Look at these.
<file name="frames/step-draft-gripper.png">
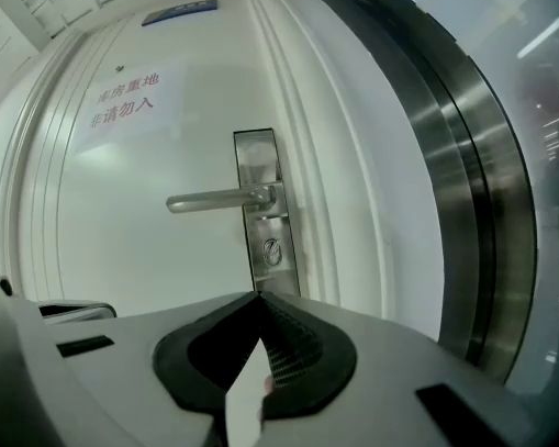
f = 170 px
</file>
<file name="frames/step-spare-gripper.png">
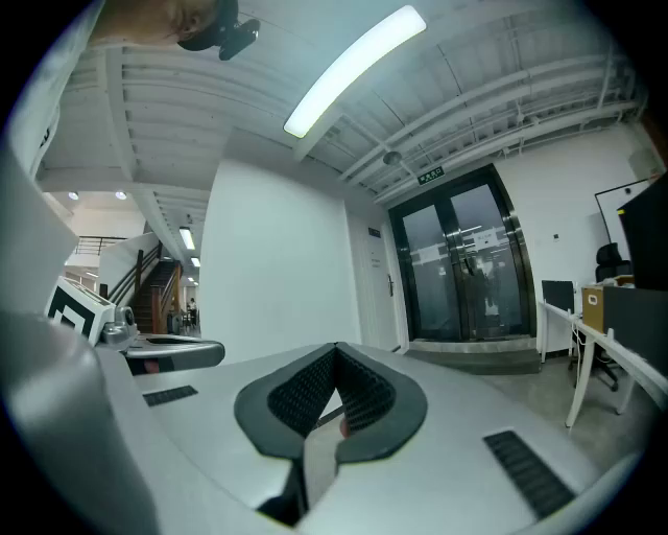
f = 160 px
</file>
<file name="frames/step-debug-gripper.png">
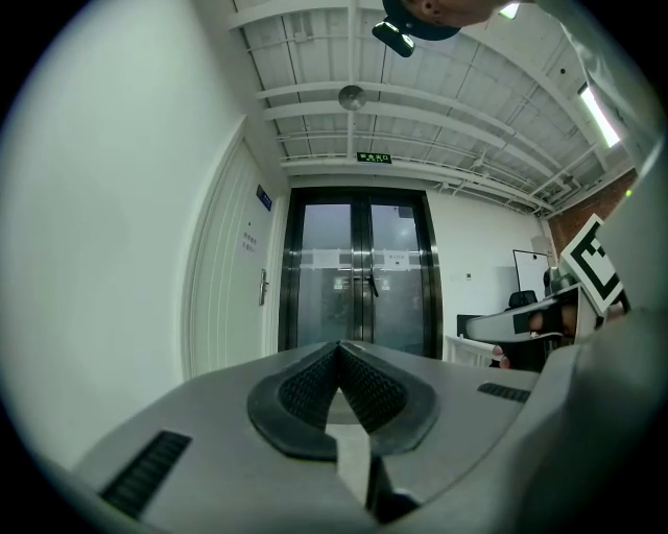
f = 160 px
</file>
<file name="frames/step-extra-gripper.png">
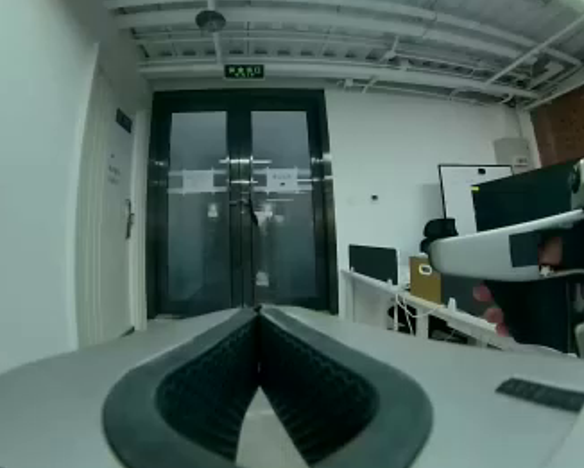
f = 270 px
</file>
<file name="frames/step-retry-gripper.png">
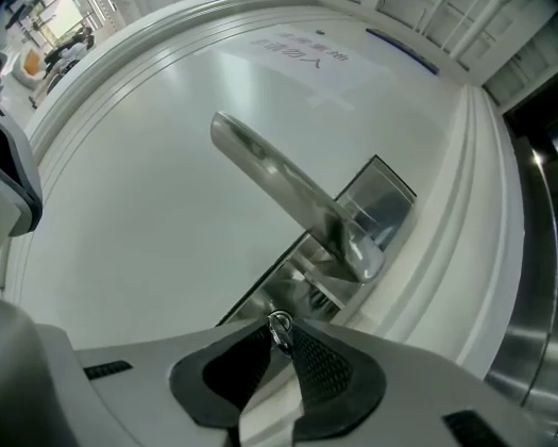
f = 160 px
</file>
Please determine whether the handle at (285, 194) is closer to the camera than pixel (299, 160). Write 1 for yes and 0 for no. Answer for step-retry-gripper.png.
1
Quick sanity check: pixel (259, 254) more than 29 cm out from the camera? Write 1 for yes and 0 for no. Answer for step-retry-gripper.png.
0
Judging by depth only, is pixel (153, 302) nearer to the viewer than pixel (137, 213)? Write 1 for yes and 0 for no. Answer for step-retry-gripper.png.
1
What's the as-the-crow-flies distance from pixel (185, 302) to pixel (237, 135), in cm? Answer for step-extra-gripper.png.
Roughly 181.6 cm.
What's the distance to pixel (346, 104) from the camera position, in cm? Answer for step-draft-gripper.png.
Around 23.6 cm.
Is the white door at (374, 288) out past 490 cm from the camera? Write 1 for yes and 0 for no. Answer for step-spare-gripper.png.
0
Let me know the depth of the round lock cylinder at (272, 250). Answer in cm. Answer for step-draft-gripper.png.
Approximately 24.5 cm.
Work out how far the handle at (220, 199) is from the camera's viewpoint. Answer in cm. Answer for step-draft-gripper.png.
The handle at (220, 199) sits about 18.0 cm away.
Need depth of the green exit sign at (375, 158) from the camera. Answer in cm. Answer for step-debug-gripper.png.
126.7 cm from the camera.
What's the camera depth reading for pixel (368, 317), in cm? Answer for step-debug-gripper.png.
The depth is 173.2 cm.
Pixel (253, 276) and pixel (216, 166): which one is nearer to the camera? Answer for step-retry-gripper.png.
Pixel (253, 276) is nearer.
